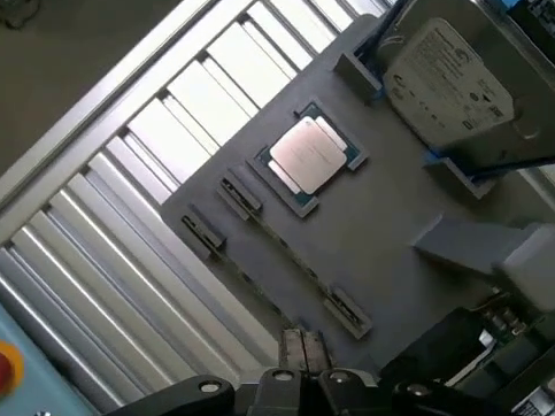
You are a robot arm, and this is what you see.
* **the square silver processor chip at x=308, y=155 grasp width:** 4.9cm
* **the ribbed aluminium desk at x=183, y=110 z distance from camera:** 33.3cm
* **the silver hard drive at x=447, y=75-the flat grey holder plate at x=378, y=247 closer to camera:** the silver hard drive
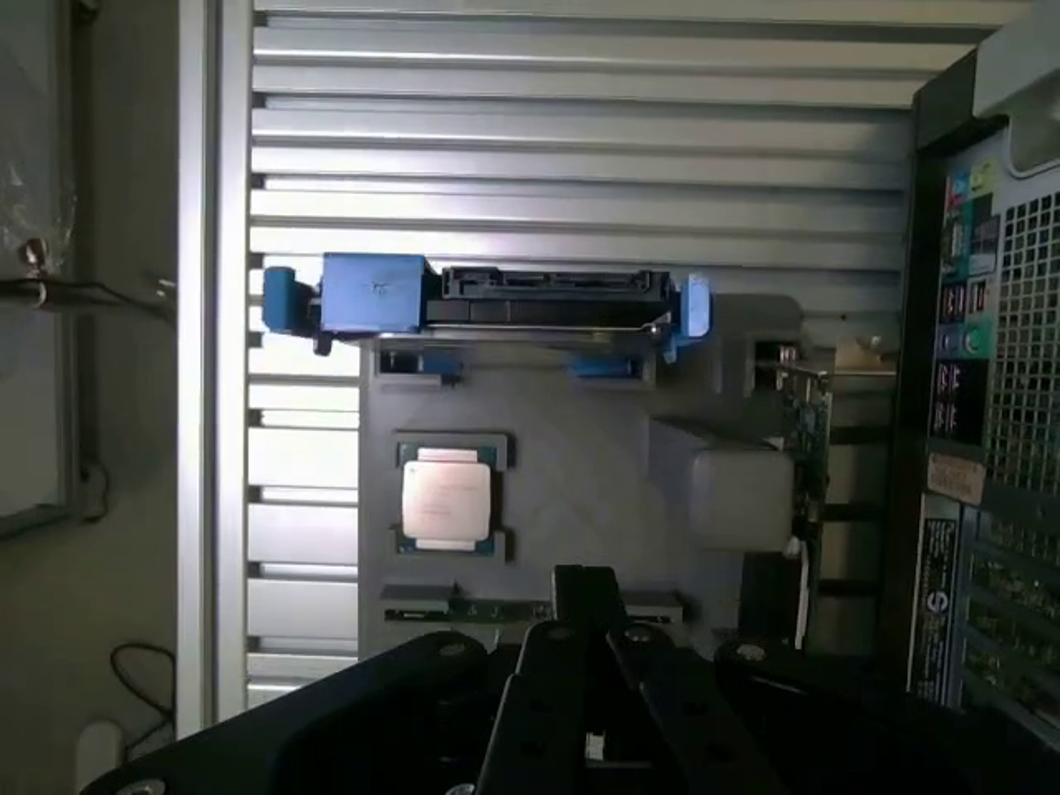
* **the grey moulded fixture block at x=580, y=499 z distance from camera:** 32.5cm
